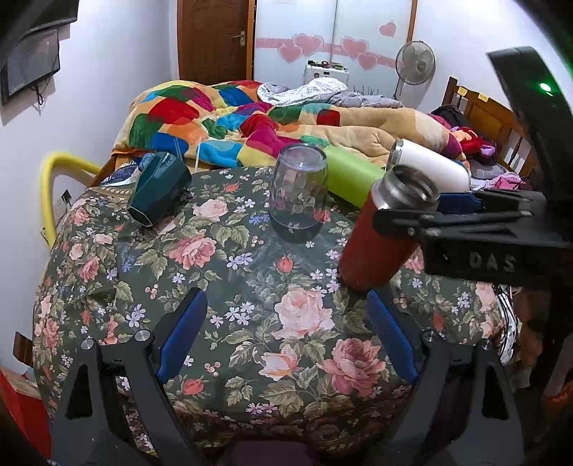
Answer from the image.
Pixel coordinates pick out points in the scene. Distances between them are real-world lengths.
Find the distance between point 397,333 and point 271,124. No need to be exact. 63 cm
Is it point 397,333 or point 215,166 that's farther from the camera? point 215,166
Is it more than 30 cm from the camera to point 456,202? no
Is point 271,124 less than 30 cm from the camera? no
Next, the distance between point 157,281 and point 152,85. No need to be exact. 239 cm
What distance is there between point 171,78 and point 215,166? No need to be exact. 255 cm
